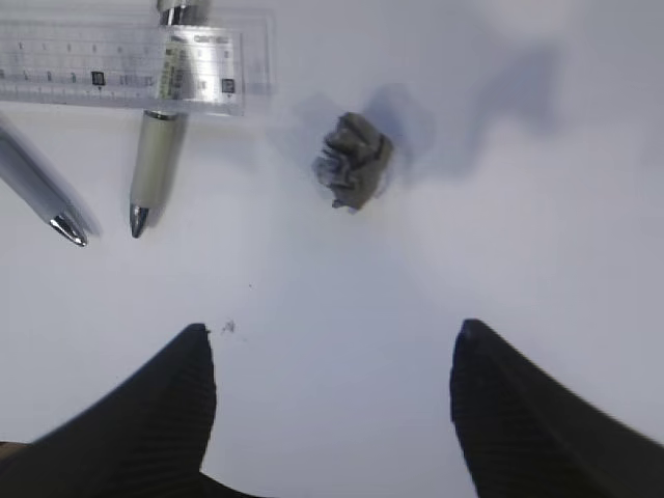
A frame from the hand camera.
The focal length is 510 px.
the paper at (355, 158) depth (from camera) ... 17.0cm
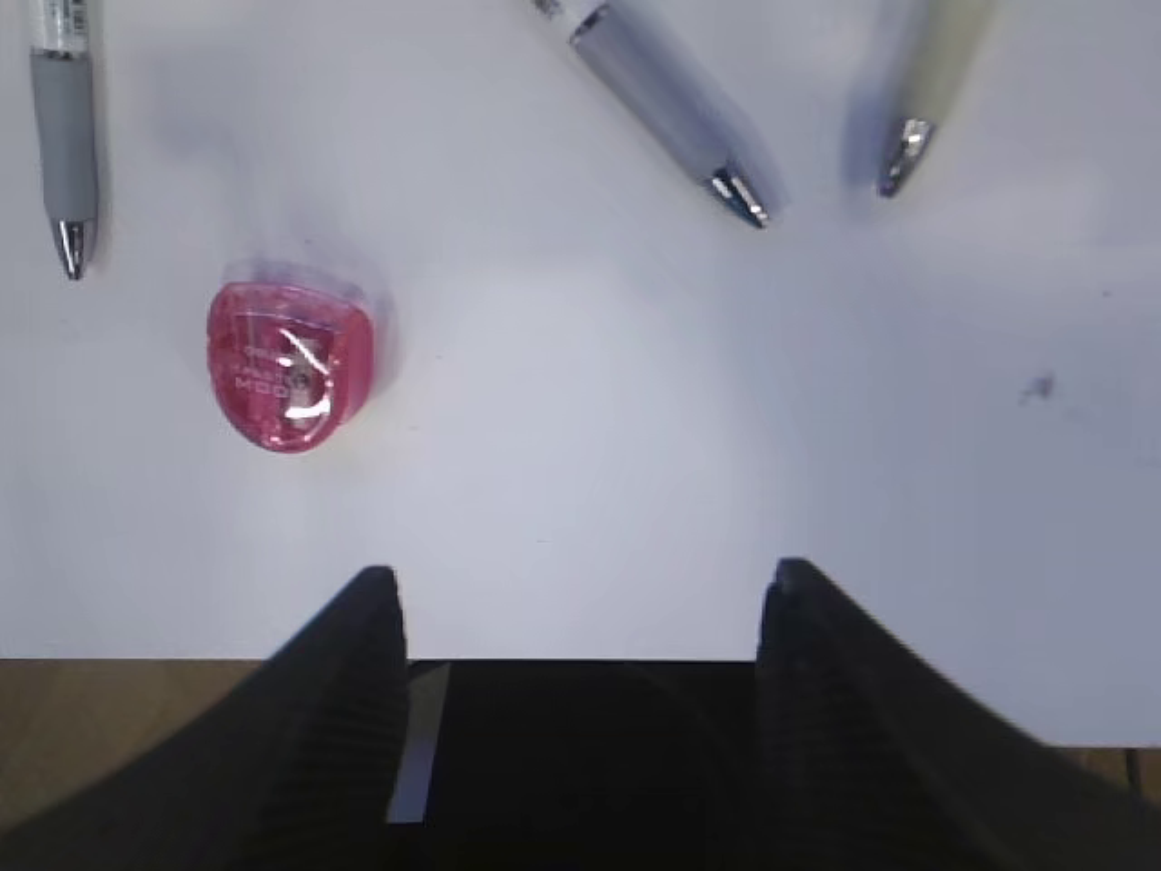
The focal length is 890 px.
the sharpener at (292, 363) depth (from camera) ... 21.7cm
